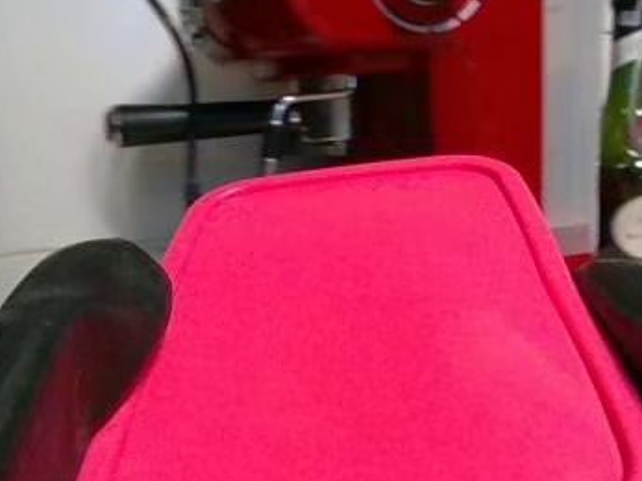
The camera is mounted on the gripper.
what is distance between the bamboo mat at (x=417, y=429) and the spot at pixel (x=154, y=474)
I don't see a bamboo mat.
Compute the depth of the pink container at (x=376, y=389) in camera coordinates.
approx. 8.6 cm
